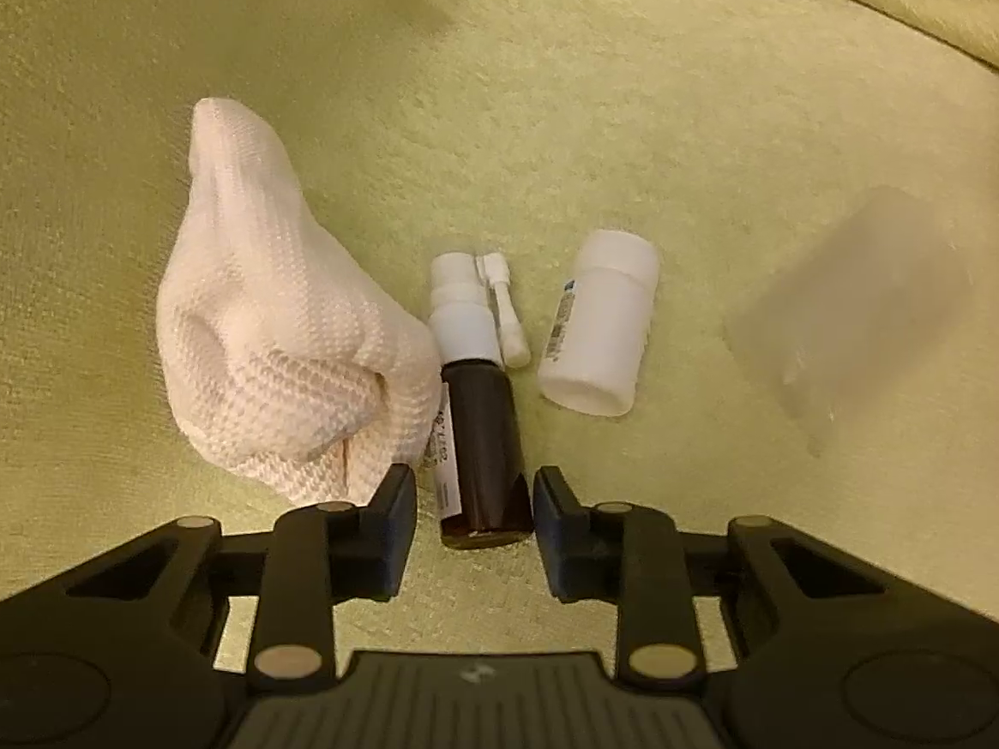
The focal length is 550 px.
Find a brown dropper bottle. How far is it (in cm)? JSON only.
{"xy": [476, 443], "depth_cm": 13.1}
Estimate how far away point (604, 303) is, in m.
0.132
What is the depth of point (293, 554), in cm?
8.0
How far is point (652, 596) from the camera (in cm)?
7.0
